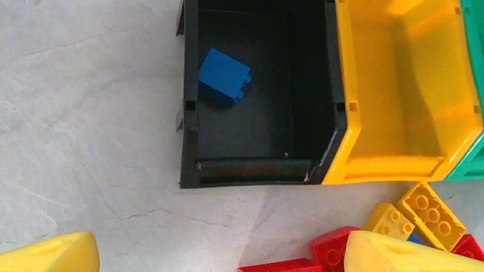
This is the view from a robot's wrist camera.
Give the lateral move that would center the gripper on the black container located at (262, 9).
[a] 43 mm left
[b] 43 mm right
b
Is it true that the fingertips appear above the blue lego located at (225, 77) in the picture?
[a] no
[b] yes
a
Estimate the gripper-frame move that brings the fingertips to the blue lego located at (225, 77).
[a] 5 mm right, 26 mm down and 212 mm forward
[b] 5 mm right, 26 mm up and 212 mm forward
a
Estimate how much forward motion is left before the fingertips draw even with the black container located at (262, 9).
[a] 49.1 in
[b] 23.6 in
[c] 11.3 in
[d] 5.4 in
c
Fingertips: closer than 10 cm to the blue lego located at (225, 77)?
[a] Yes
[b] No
b
